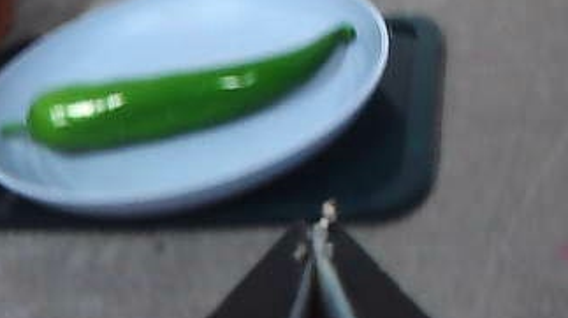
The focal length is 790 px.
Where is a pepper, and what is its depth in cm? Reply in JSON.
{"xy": [95, 116], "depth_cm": 35.9}
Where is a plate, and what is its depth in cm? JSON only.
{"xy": [204, 21], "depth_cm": 45.2}
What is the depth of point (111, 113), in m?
0.360
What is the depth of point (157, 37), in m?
0.446
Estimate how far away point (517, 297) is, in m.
0.271
